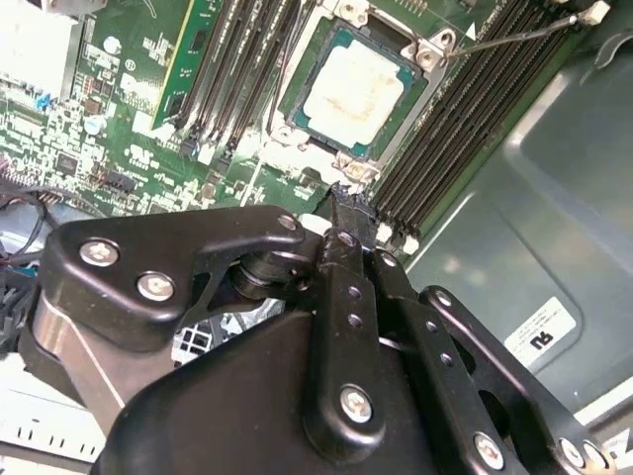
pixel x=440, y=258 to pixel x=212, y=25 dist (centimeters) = 18.0
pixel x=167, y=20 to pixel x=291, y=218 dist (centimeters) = 14.2
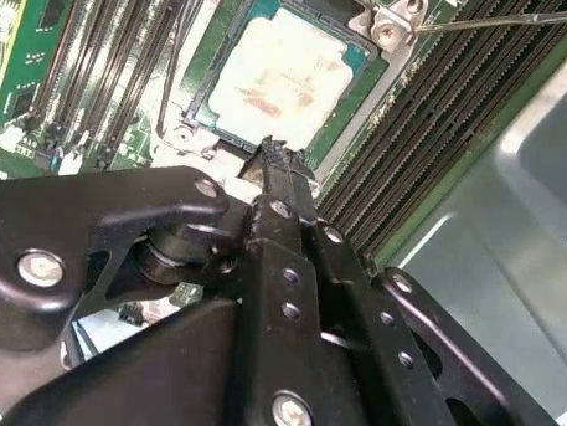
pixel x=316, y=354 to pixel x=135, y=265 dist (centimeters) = 4.9
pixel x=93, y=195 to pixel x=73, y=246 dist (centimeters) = 1.7
